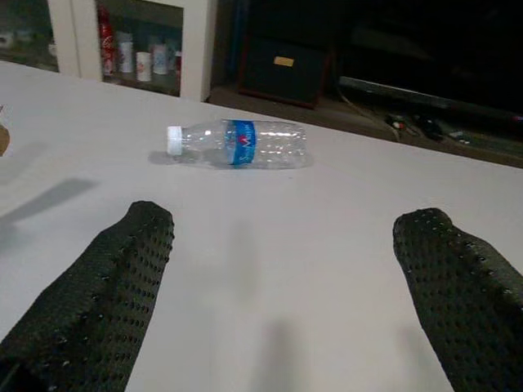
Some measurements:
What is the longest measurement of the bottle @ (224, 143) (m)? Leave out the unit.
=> 0.157
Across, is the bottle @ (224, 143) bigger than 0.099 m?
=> No
